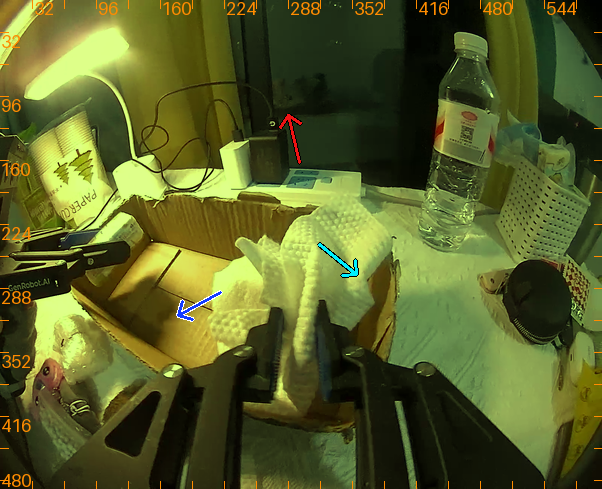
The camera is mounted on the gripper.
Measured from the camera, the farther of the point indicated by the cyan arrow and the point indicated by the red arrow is the point indicated by the red arrow.
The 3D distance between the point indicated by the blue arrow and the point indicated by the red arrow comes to 0.64 m.
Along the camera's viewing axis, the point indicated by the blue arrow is 0.18 m out.
